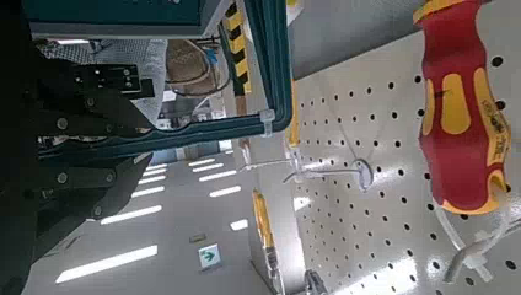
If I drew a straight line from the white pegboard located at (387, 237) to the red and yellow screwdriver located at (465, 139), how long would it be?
22.3 centimeters.
